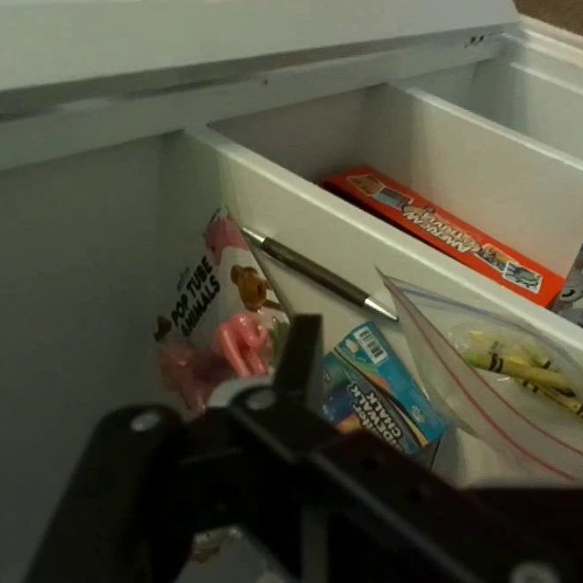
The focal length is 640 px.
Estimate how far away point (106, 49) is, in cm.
39.0
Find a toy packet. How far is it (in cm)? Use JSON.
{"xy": [360, 183], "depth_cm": 71.5}
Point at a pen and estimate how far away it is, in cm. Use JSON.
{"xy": [279, 252], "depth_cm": 45.8}
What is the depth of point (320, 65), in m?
0.583
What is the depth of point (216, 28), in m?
0.465
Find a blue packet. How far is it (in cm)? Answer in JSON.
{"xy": [376, 400], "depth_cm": 42.3}
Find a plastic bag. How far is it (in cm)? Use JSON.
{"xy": [524, 392], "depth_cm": 37.4}
